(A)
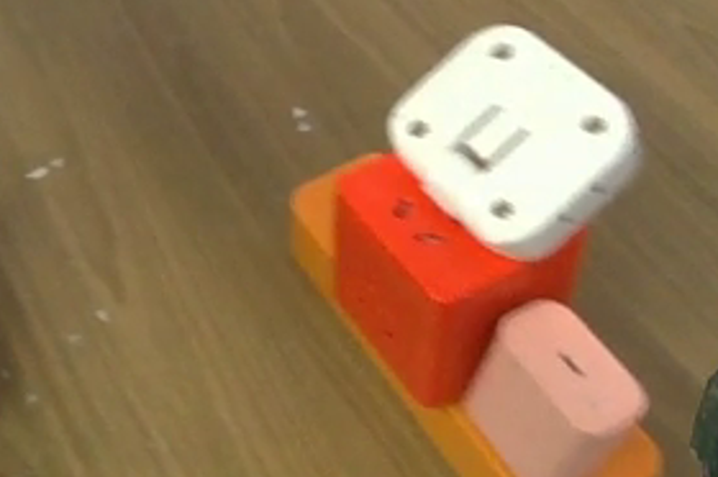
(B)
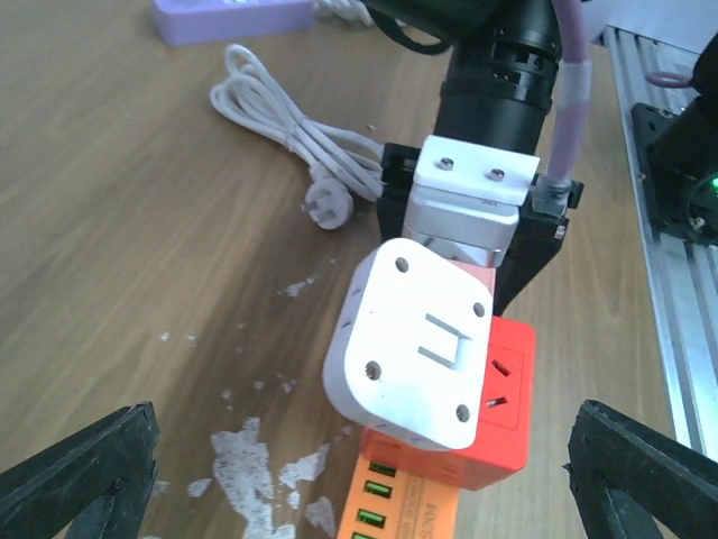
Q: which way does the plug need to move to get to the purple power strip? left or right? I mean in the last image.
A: Left.
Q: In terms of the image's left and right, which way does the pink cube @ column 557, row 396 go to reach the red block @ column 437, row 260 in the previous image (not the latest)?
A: Left.
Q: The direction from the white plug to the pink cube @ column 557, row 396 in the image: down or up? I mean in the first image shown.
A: Down.
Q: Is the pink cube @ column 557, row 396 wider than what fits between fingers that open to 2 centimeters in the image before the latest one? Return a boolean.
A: True
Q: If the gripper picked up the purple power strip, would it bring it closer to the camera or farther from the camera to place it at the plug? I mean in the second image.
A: Closer.
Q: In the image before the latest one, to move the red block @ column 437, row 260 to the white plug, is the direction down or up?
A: Up.
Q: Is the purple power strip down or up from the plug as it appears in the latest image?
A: Up.
